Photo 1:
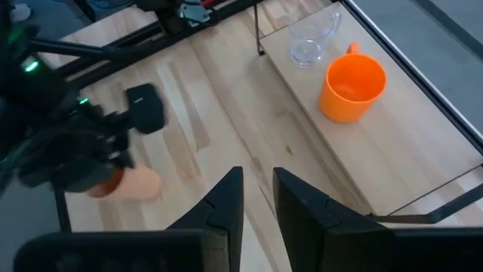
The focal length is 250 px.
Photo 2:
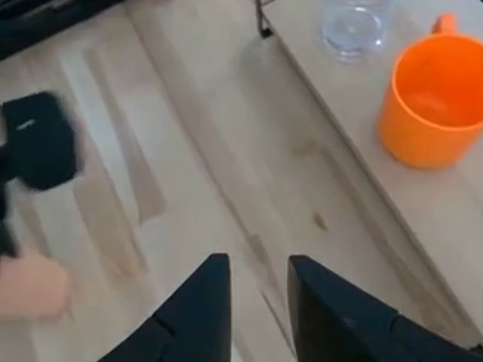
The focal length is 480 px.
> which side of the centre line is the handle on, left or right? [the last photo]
right
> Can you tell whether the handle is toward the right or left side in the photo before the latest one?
right
